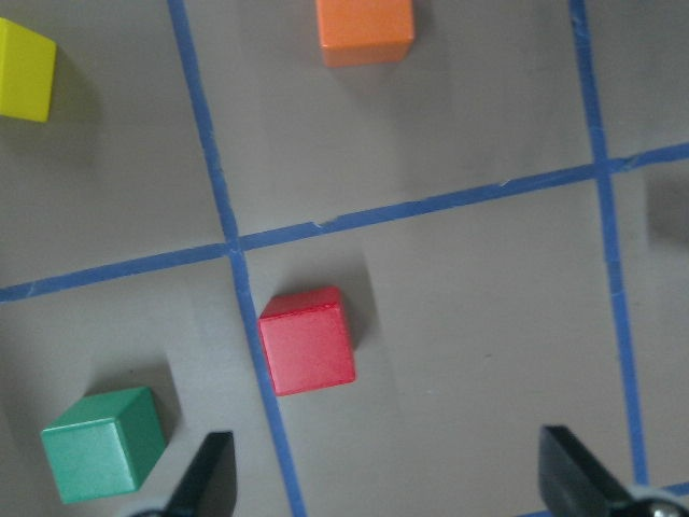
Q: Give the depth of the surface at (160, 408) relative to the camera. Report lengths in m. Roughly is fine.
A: Depth: 0.35 m.
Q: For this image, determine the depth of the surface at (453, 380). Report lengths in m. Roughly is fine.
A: Maybe 0.35 m.
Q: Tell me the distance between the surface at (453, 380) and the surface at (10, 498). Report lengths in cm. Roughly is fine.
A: Just about 33 cm.
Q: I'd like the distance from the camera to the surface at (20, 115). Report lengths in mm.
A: Somewhere near 289 mm.
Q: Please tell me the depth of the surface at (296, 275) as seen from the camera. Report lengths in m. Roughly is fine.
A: Approximately 0.33 m.
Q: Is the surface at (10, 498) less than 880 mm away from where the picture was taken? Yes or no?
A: Yes.
